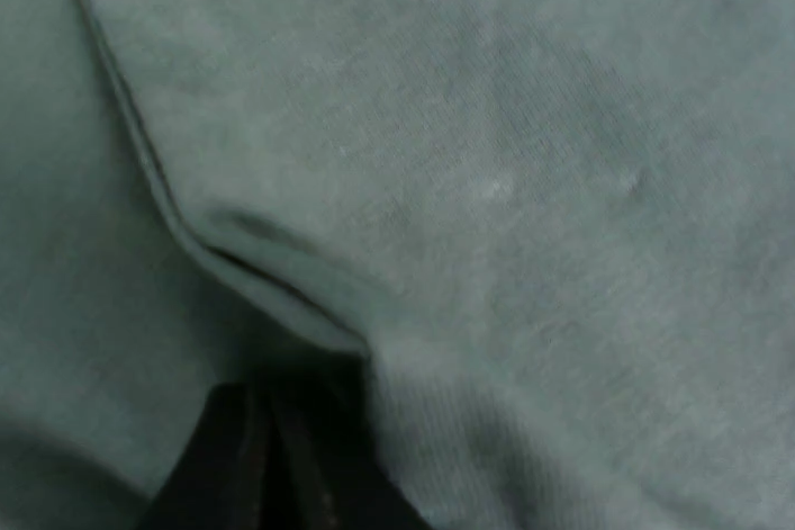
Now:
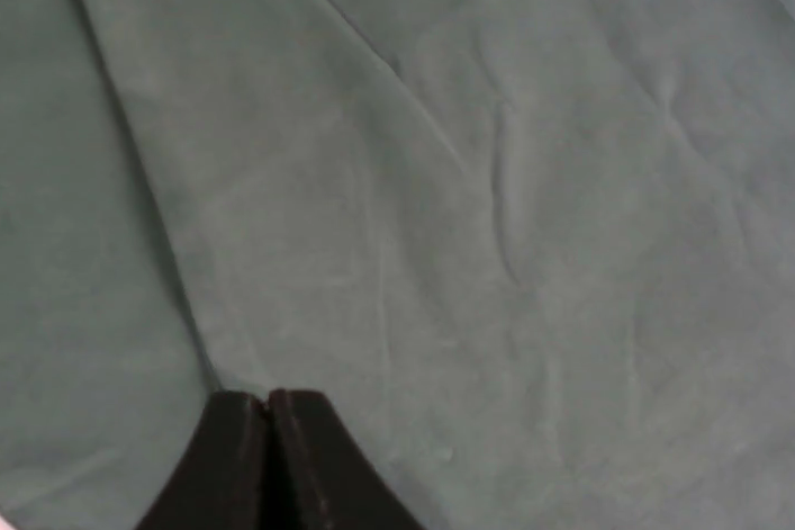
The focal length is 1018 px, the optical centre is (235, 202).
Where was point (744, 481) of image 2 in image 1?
out of view
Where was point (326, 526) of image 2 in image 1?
on the gripper
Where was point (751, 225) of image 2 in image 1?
out of view
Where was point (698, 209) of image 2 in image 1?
out of view
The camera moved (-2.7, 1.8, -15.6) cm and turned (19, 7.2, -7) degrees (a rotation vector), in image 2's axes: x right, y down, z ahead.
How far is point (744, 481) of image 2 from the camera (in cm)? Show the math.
Same point in image 1: out of view, so can't triangulate
Depth by eye ~ 25.0 cm
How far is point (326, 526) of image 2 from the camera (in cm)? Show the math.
Same point in image 1: it moves with the camera, so can't triangulate
Depth by eye ~ 8.5 cm
